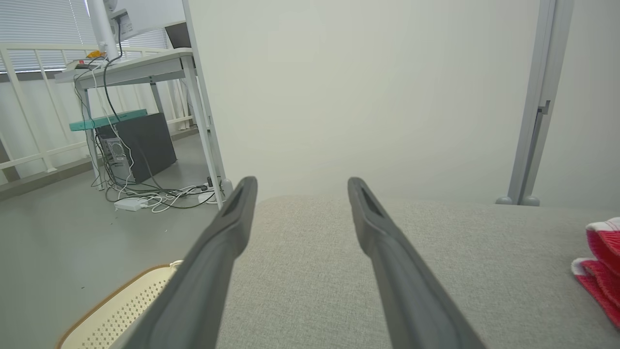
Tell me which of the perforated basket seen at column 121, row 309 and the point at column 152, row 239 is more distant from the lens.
As for the perforated basket seen at column 121, row 309 and the point at column 152, row 239, the farther away is the point at column 152, row 239.

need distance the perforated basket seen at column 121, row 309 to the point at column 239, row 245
The 3D distance between the perforated basket seen at column 121, row 309 and the point at column 239, row 245 comes to 75.3 centimeters.

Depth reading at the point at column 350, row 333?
In this image, the depth of the point at column 350, row 333 is roughly 22.7 centimeters.

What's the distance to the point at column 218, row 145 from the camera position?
The point at column 218, row 145 is at a depth of 95.7 centimeters.

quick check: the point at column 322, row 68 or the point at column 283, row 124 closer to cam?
Out of the point at column 322, row 68 and the point at column 283, row 124, closest to the camera is the point at column 322, row 68.

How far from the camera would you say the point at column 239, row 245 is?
Relative to the camera, the point at column 239, row 245 sits at a depth of 8.0 centimeters.

